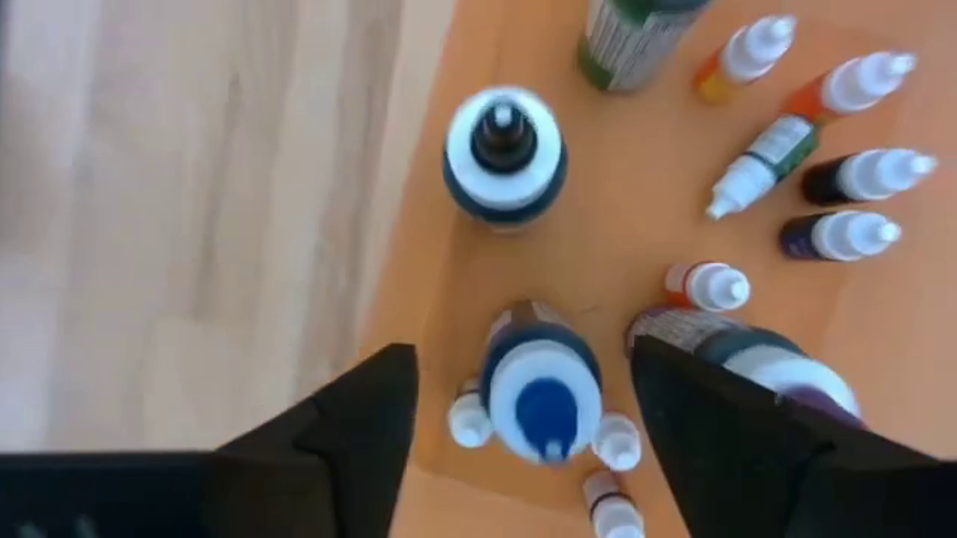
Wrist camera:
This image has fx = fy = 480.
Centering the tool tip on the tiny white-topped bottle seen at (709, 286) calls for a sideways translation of three inches right.
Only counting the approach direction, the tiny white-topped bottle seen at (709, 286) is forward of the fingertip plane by two inches.
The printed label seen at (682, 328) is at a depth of six inches.
